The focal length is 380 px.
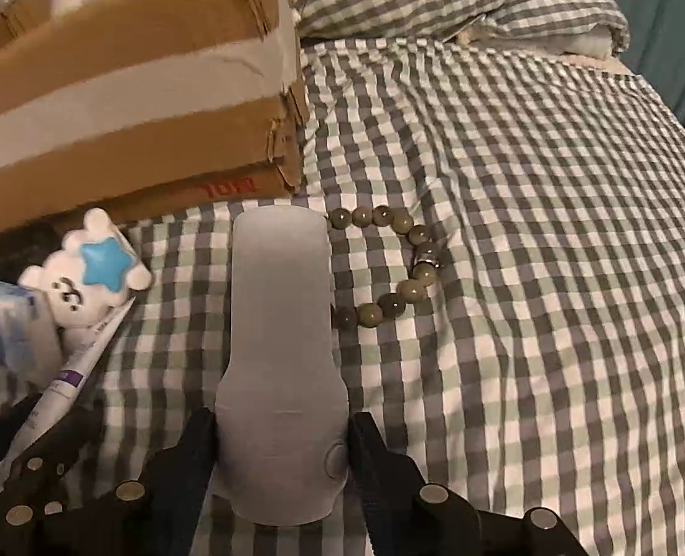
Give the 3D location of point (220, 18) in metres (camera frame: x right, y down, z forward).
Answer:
(-0.041, -0.102, 0.117)

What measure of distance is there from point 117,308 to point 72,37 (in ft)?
0.439

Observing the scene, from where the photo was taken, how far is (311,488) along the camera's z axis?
3.79 inches

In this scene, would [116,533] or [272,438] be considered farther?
[272,438]

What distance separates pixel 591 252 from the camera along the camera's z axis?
0.187 m

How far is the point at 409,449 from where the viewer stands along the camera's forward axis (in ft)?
0.456

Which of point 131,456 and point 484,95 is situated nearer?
point 131,456

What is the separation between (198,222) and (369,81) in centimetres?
16.4

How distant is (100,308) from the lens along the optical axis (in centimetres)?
15.9

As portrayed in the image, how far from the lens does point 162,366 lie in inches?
6.33

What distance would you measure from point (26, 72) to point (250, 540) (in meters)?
0.219

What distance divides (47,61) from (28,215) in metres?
0.117

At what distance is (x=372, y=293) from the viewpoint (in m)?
0.175

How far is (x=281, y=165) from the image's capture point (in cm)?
19.5

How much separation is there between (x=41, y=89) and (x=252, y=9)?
0.320 ft

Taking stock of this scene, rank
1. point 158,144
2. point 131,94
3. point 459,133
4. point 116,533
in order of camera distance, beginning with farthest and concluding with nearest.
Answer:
point 459,133 > point 158,144 > point 131,94 > point 116,533

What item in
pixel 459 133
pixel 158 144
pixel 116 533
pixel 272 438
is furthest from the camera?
pixel 459 133

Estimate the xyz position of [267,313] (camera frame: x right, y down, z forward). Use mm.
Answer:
(-22, 10, 110)

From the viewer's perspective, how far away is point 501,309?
0.553 ft

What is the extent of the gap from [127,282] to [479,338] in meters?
0.170

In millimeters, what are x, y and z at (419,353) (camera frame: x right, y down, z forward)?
(33, 32, 159)

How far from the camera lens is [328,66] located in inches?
10.65

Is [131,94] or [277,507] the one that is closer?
[277,507]
